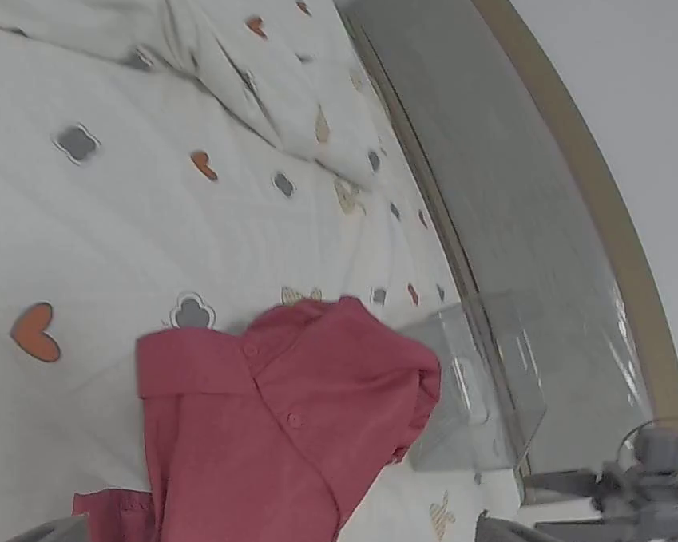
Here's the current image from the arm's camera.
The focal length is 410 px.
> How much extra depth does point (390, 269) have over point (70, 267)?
42.3 cm
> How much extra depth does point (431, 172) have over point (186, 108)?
60.5 cm
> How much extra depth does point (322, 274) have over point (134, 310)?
23.6 cm
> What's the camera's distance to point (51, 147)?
30.1 cm
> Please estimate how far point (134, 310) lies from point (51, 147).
16.4 cm
